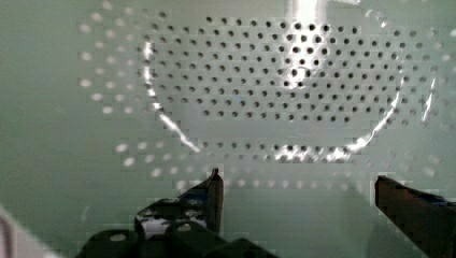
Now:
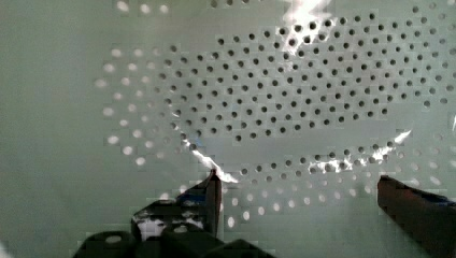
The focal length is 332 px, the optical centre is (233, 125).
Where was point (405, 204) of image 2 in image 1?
on the gripper
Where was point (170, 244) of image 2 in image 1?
on the gripper
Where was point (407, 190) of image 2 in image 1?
on the gripper
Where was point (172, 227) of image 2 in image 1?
on the gripper
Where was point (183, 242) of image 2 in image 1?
on the gripper
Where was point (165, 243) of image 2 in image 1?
on the gripper
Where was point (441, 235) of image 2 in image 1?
on the gripper
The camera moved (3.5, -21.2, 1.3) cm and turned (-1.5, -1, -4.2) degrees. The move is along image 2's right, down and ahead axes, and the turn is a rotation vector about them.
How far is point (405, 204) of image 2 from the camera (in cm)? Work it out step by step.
In image 1: it moves with the camera, so can't triangulate
Estimated depth ≈ 14.6 cm
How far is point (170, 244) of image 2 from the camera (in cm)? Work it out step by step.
In image 1: it moves with the camera, so can't triangulate
Estimated depth ≈ 9.9 cm
